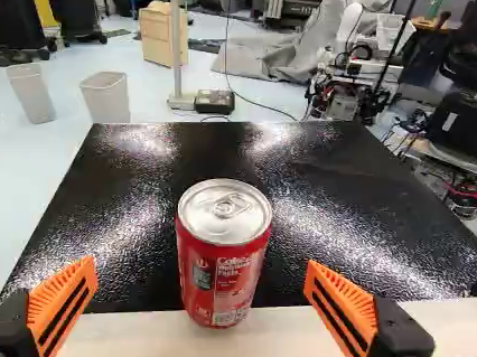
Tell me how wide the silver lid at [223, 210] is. 2.2 inches.
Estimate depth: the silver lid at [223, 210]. 6.3 inches.
